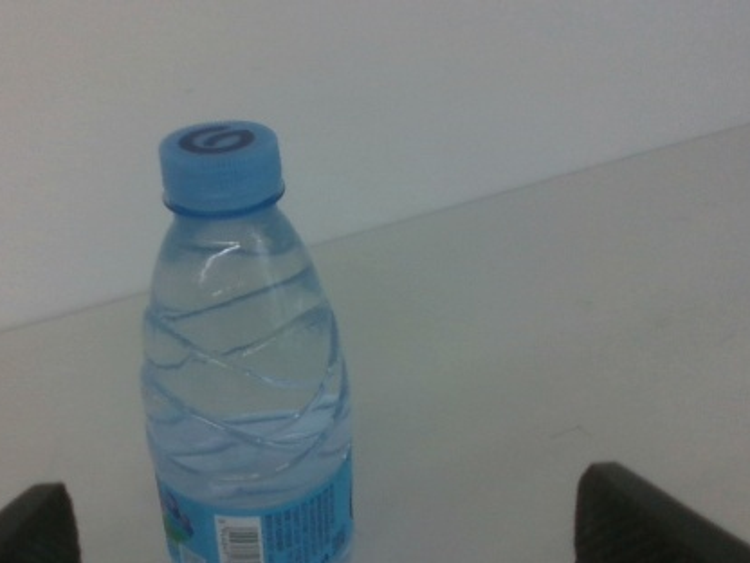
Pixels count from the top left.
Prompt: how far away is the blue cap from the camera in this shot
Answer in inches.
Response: I'd estimate 8.7 inches.

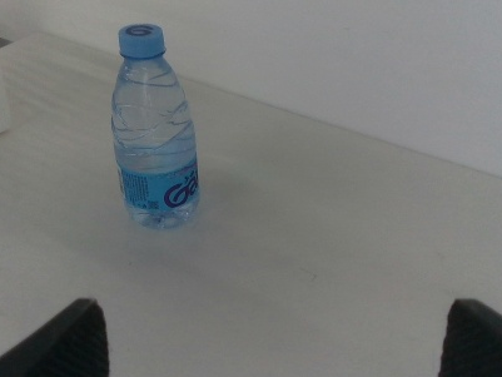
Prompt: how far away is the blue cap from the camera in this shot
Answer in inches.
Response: I'd estimate 15.3 inches.

